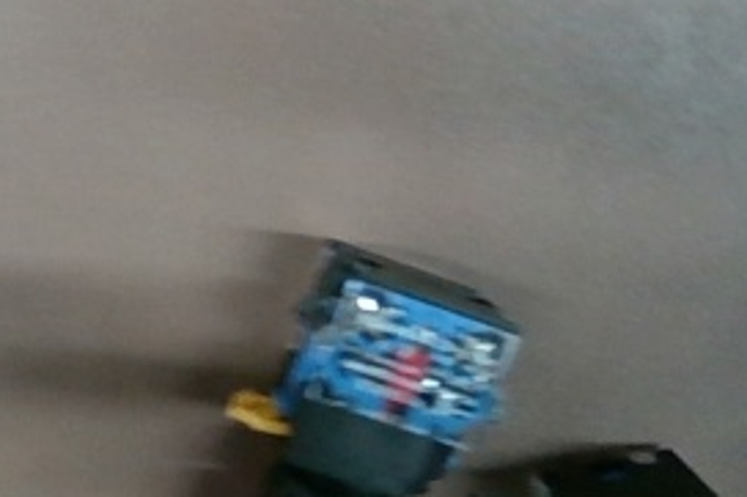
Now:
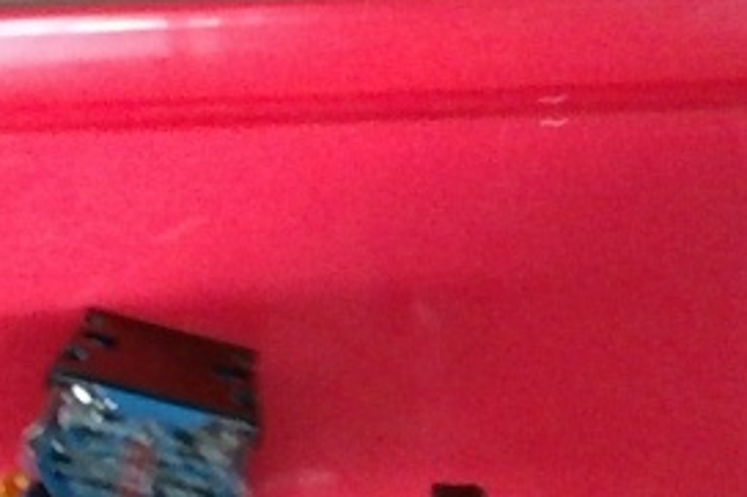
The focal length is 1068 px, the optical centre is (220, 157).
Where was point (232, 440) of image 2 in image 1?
moved
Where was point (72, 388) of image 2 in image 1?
moved
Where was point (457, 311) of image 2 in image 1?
out of view
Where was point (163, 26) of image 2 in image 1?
out of view
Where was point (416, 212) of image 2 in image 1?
out of view
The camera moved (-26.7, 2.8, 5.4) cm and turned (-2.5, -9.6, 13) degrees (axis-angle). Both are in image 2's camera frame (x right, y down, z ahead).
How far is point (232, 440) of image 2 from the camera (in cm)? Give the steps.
Match in image 1: it moved, so can't triangulate
Depth: about 16.9 cm
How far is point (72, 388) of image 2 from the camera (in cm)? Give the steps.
Match in image 1: it moved, so can't triangulate
Depth: about 16.9 cm
